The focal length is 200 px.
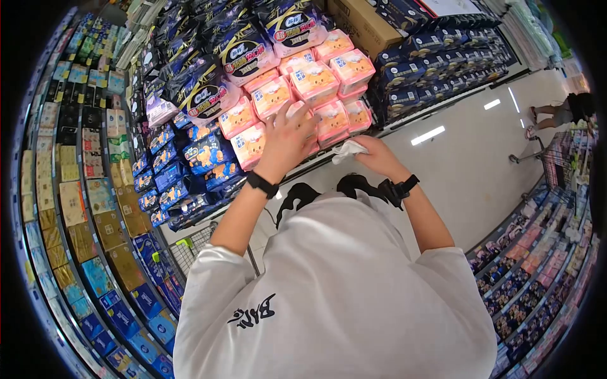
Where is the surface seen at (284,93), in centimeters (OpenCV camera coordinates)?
(-6.1, -24.1, 44.6)

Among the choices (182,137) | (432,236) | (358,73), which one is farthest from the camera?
(182,137)

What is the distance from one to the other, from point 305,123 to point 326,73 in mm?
170

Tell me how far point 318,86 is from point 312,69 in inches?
2.07

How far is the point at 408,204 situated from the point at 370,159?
13.1 cm

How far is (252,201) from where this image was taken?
36.6 centimetres

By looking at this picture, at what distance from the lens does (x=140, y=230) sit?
1.529 meters

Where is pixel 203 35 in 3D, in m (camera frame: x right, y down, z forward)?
(-0.270, -0.396, 0.328)

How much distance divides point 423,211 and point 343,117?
13.26 inches

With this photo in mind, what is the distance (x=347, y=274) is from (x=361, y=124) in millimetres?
510

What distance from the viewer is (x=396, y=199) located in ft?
1.421

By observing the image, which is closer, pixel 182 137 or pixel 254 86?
pixel 254 86

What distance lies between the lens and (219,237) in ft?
1.177

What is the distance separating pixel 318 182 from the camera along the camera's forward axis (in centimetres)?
147.9

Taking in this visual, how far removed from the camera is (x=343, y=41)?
42.2 centimetres

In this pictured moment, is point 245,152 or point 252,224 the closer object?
point 252,224

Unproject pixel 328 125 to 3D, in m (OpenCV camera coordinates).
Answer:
(0.056, -0.182, 0.531)

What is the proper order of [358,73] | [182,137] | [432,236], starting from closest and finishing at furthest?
[432,236], [358,73], [182,137]

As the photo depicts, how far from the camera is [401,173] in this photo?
1.301 feet

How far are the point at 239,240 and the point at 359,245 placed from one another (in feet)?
0.769

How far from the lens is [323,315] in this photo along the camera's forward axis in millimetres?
176

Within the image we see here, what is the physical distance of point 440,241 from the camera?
34.1 cm
